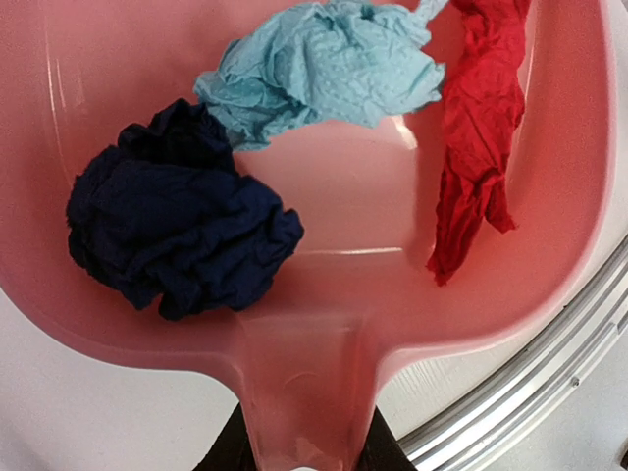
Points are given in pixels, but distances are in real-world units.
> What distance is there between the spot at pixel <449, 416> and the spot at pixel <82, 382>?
12.9 inches
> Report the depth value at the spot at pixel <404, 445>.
9.8 inches
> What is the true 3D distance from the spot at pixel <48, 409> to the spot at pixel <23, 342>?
2.8 inches
